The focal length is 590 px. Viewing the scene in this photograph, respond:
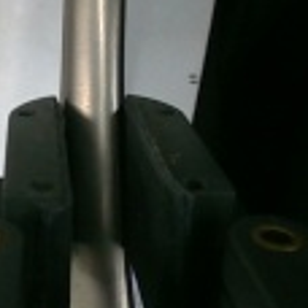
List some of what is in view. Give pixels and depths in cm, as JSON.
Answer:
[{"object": "steel handle", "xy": [93, 66], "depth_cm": 9.1}]

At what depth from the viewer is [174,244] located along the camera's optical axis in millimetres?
73

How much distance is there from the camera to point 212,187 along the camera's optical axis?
0.238ft

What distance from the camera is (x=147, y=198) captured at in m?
0.083

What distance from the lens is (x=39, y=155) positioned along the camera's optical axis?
7.9 centimetres

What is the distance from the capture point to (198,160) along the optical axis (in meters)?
0.078

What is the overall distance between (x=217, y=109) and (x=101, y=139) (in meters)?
0.123

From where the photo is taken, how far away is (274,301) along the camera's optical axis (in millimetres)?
58

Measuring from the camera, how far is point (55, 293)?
71 mm

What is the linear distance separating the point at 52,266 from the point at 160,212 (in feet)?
0.051

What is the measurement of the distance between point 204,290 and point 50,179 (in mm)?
23

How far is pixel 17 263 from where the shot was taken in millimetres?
61

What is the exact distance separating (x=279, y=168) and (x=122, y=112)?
0.137 metres

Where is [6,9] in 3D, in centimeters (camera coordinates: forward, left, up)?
(15.5, 4.0, 4.0)

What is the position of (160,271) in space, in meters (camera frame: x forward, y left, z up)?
(0.077, 0.000, -0.015)
